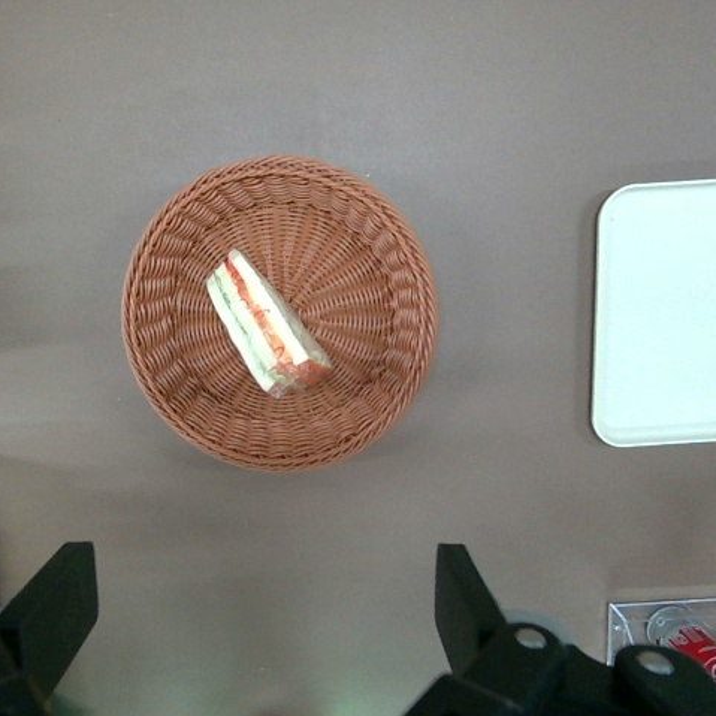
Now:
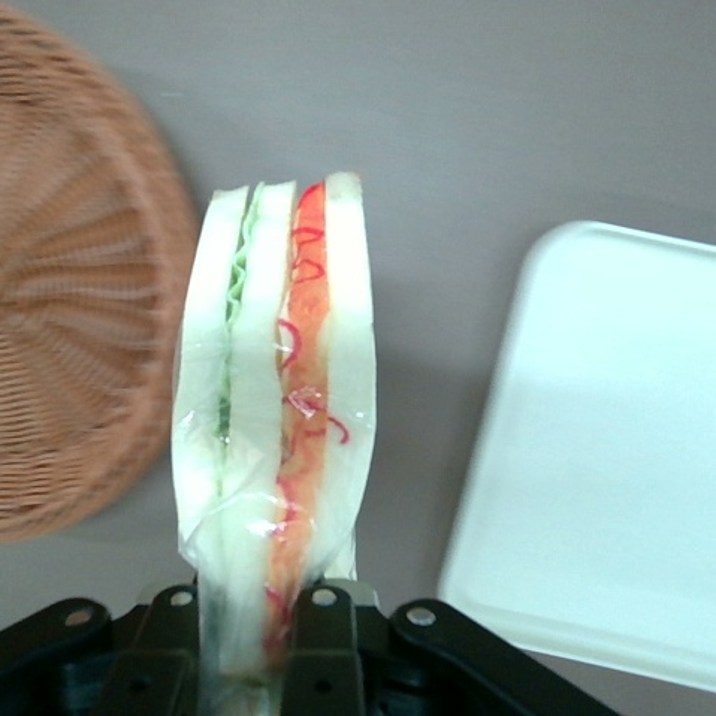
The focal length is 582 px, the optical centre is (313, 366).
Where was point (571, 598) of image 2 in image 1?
[669, 409]
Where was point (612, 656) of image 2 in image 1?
[701, 438]
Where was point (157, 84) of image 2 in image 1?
[359, 172]
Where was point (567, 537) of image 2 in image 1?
[657, 372]
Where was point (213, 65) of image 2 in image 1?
[390, 153]
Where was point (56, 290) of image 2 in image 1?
[327, 307]
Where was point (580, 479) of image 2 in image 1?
[656, 335]
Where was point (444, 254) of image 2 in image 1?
[547, 226]
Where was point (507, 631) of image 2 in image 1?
[636, 440]
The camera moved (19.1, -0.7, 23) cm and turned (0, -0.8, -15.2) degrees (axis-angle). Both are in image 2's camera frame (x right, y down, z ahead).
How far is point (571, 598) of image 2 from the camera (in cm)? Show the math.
Same point in image 1: (669, 409)
Lens distortion: small
Without the rotation = (669, 409) rotated by (0, 0.8, 15.2) degrees = (656, 503)
Disparity in y = 503 - 598 = -95 px
Pixels from centre = 503 - 366 = 137 px
Depth = (focal length × move down - pixels from centre × move ahead) / disparity = (582 × (-0.7) - 137 × 23) / (-95) = (-407.4 - 3151) / (-95) = -3558.4 / (-95) = 37.5 cm
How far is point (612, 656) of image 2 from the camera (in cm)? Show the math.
Same point in image 1: (701, 438)
Lens distortion: small
Without the rotation = (701, 438) rotated by (0, 0.8, 15.2) degrees = (680, 540)
Disparity in y = 540 - 656 = -116 px
Pixels from centre = 540 - 366 = 174 px
Depth = (focal length × move down - pixels from centre × move ahead) / disparity = (582 × (-0.7) - 174 × 23) / (-116) = (-407.4 - 4002) / (-116) = -4409.4 / (-116) = 38.0 cm
